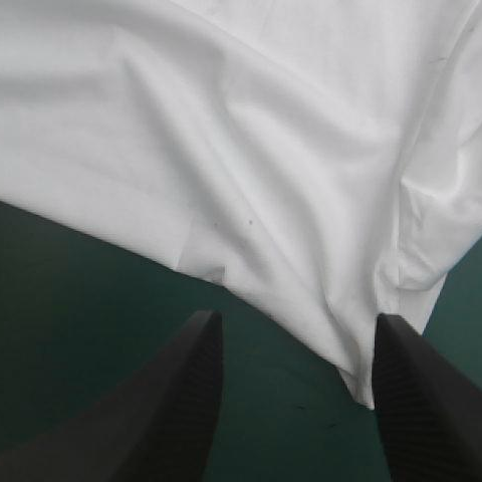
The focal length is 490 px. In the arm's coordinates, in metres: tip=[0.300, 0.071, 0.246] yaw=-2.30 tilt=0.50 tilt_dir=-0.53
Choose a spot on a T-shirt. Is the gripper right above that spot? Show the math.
T-shirt: at (273, 150)
Where the gripper would land: (322, 311)
Offset right in the picture ~ -0.030 m
Offset up in the picture ~ 0.092 m
Picture right, in the arm's axes = (cos(yaw), sin(yaw)) = (cos(-2.30), sin(-2.30)) = (-0.666, -0.746)
Picture up, in the arm's axes = (-sin(yaw), cos(yaw)) = (0.746, -0.666)
Move = offset right * picture right + offset up * picture up = -0.030 * (-0.666, -0.746) + 0.092 * (0.746, -0.666) = (0.089, -0.039) m
New position = tip + move = (0.300, 0.071) + (0.089, -0.039) = (0.389, 0.032) m
Length of the move = sqrt(0.089**2 + (-0.039)**2) = 0.097 m
Lined up (within 0.02 m)? 0.097 >= 0.02, so no
